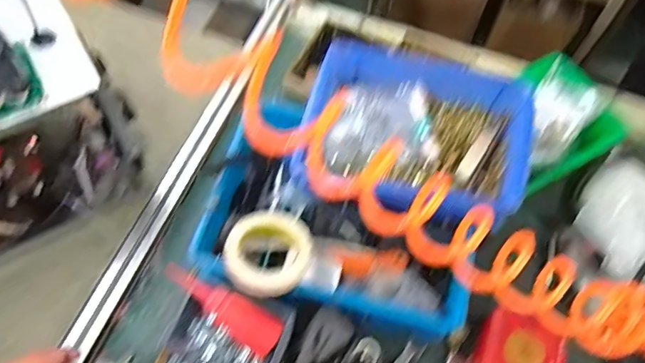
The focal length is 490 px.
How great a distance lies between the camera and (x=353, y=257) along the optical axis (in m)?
0.682

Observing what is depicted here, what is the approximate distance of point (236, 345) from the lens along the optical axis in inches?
24.59

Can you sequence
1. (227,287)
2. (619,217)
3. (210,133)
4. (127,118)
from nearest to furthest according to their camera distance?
1. (227,287)
2. (619,217)
3. (127,118)
4. (210,133)

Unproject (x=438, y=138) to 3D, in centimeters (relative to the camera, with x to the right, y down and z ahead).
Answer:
(16.4, -6.0, 69.0)

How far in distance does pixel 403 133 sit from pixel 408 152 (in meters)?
0.030

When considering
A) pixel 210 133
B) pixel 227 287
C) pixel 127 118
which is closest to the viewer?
pixel 227 287

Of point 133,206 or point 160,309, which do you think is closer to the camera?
point 160,309

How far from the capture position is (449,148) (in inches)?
26.84

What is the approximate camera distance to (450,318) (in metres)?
0.628

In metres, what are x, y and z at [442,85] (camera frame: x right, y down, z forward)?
(0.186, -0.149, 0.760)

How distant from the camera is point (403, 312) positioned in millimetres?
643

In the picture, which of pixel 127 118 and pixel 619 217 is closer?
pixel 619 217

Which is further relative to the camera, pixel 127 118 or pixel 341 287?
pixel 127 118

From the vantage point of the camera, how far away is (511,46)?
6.198 feet

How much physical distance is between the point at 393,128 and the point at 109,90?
468mm

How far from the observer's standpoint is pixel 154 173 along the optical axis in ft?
2.774

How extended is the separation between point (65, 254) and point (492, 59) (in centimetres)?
80.8

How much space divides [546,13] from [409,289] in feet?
5.024

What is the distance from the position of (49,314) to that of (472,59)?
0.833 meters

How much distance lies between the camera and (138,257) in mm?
763

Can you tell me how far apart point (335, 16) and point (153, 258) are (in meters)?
0.552

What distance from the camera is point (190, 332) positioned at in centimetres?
63.5

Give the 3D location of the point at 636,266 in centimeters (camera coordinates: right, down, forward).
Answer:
(45.6, 12.3, 69.4)
